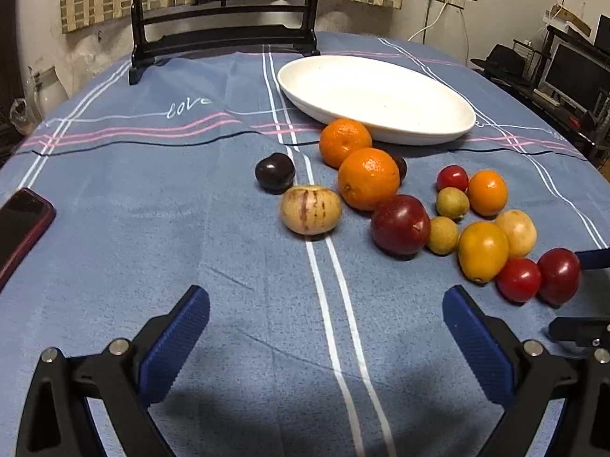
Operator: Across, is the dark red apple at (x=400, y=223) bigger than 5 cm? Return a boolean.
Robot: false
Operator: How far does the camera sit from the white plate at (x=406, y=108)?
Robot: 35.5 cm
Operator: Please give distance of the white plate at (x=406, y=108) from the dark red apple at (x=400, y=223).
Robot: 24.3 cm
